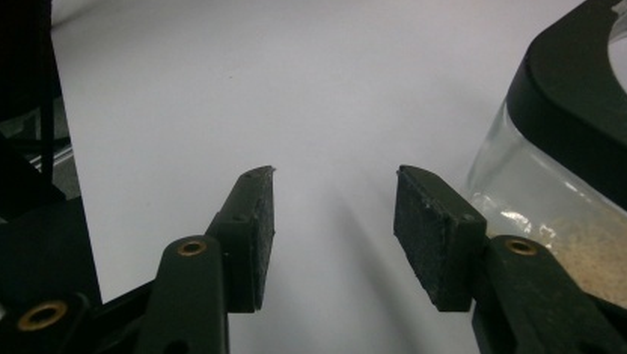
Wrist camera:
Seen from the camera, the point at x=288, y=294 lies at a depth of 14.2 centimetres.
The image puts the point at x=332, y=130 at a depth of 17.7 centimetres.
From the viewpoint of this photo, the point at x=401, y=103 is 17.7 centimetres away.
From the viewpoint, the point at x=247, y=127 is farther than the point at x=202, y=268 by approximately 12.8 centimetres.
